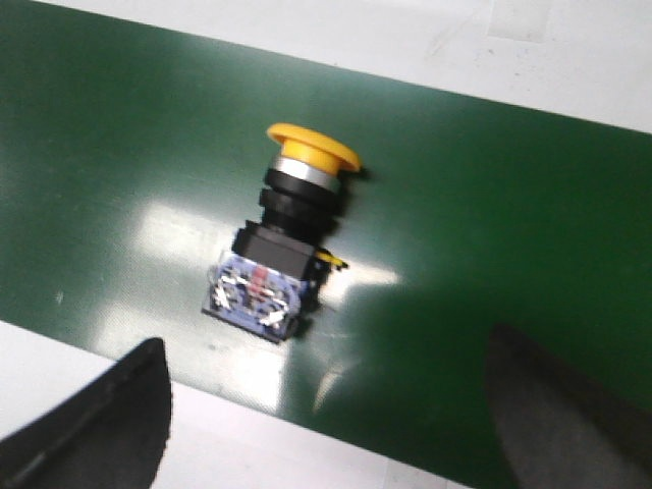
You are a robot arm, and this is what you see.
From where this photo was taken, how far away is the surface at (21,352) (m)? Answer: 0.277
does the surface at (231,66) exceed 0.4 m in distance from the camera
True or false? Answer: false
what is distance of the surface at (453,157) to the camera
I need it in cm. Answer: 19.7
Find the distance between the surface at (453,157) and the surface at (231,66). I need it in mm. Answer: 100
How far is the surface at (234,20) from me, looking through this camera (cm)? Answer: 27.1
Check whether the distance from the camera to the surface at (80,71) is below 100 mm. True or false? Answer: false
